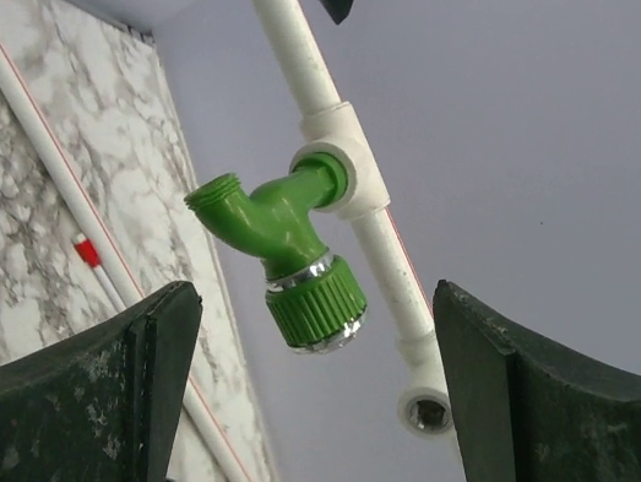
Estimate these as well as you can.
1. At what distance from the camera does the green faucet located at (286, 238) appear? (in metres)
About 0.186 metres.
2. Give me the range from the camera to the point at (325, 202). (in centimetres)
About 23.6 centimetres.
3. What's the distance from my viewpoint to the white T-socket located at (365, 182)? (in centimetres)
About 26.5 centimetres.
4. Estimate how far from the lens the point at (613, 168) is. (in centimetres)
About 58.5 centimetres.
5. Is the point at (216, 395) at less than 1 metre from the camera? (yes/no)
Yes.
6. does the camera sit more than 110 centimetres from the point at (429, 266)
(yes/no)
No.
